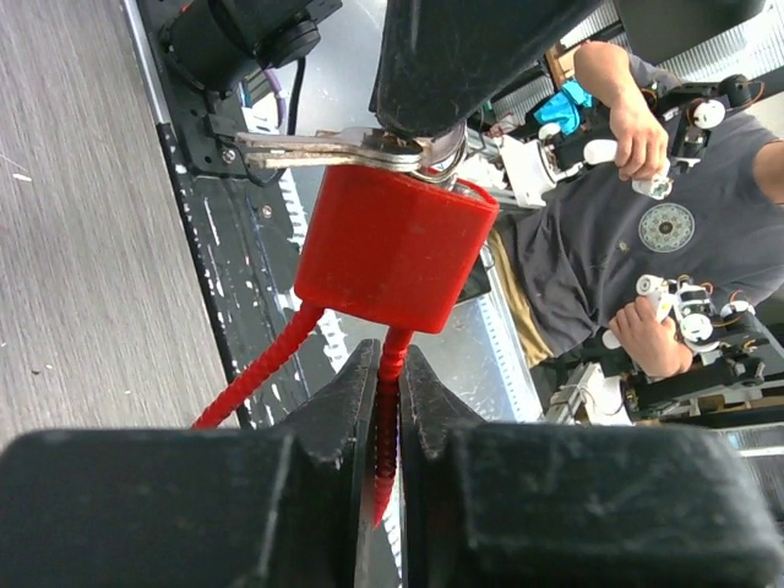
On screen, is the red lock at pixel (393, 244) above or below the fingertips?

Above.

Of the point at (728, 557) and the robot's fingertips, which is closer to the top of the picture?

The robot's fingertips.

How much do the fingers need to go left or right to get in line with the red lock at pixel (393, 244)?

0.1 inches right.

